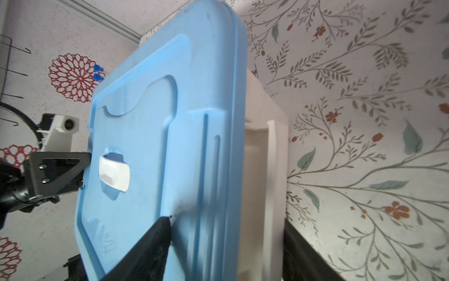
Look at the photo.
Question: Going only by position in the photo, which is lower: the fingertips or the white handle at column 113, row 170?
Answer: The fingertips.

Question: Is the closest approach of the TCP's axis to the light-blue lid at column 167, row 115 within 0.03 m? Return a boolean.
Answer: False

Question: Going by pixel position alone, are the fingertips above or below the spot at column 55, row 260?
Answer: Above.

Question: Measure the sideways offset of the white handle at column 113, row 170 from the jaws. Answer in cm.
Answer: 11.4 cm left.

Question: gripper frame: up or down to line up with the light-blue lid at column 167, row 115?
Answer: Up.

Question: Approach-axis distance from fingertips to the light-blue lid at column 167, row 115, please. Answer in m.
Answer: Roughly 0.038 m.

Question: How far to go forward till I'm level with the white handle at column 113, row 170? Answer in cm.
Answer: Roughly 7.2 cm.

